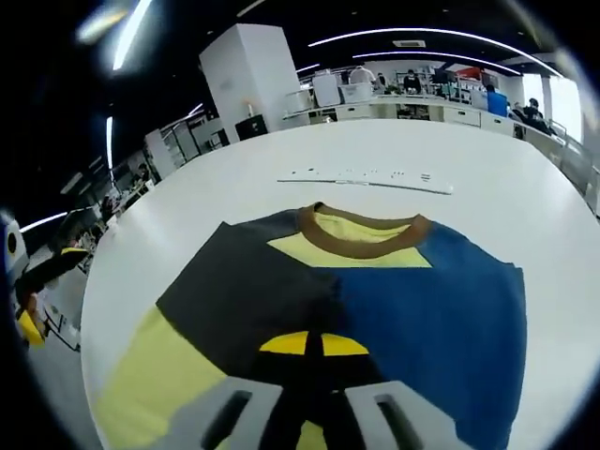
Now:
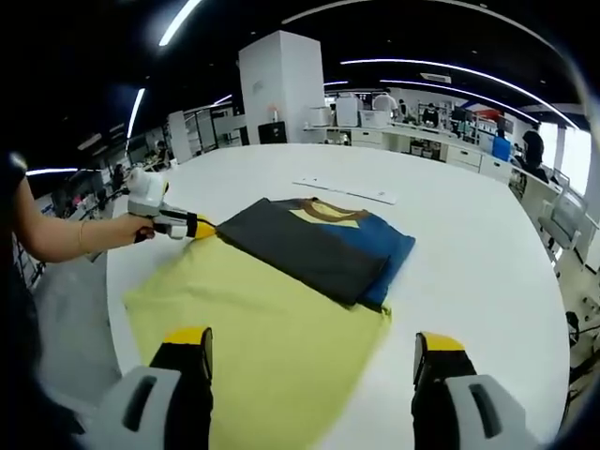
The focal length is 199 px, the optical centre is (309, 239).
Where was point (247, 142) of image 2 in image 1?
[228, 143]
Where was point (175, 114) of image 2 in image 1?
[152, 134]
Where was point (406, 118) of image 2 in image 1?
[387, 89]
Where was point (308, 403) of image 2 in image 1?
out of view
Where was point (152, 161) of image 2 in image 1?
[137, 186]
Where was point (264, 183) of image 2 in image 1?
[241, 191]
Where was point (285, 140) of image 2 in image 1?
[266, 132]
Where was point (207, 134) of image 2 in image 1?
[188, 146]
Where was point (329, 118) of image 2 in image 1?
[309, 102]
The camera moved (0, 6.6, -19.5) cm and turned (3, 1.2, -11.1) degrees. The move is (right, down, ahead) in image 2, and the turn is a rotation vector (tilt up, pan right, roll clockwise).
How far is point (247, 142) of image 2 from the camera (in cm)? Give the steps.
Same point in image 1: (228, 143)
Lens distortion: too large to triangulate
Depth by eye ≈ 332.6 cm
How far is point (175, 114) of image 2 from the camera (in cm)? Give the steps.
Same point in image 1: (152, 134)
Lens distortion: too large to triangulate
Depth by eye ≈ 418.9 cm
